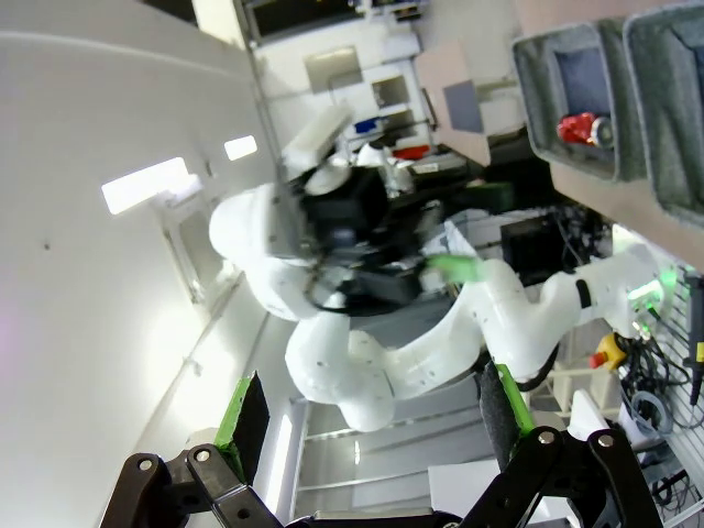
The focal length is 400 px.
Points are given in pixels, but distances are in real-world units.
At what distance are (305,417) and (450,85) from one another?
10.297 ft

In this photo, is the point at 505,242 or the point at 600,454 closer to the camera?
the point at 600,454

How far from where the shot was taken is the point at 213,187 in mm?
3333

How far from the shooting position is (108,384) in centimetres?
161.0

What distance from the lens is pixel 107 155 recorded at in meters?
1.965

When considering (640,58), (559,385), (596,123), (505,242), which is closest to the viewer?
(640,58)

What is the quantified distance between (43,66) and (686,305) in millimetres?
2652

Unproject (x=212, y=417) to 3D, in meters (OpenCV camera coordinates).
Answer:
(-0.891, 0.926, 2.372)

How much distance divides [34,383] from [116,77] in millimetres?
1992

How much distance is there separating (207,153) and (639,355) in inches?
137.48

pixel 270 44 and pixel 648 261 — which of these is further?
pixel 270 44

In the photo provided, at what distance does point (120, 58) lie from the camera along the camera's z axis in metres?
2.178

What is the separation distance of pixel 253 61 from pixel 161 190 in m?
3.604

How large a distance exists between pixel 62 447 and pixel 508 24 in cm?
363.1

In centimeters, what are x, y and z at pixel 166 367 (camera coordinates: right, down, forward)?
(-105.7, 54.2, 209.6)

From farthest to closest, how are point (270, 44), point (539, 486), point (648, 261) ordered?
point (270, 44) > point (648, 261) > point (539, 486)

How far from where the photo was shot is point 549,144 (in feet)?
2.209

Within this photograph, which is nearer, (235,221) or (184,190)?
(235,221)

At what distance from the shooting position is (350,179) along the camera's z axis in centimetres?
34.9

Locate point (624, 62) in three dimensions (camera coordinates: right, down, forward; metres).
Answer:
(0.335, -0.260, 0.363)

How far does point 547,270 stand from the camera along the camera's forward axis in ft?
9.098

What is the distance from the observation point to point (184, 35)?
3238 mm

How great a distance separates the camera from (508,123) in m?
2.556
